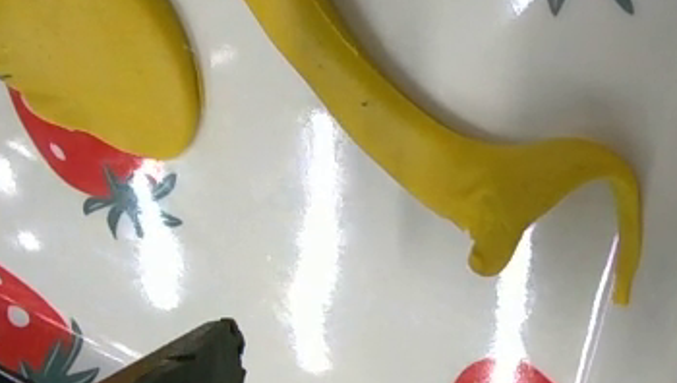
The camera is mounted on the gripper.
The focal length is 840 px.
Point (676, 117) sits 12.1 cm from the camera.
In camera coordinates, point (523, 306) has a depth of 16.2 cm.
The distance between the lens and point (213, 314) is 23.0 cm.
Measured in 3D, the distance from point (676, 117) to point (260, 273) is 11.5 cm.
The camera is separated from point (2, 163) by 25.0 cm.
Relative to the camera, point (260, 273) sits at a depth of 20.7 cm.
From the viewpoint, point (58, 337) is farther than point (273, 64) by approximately 12.1 cm.
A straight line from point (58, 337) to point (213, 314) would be 8.3 cm long.
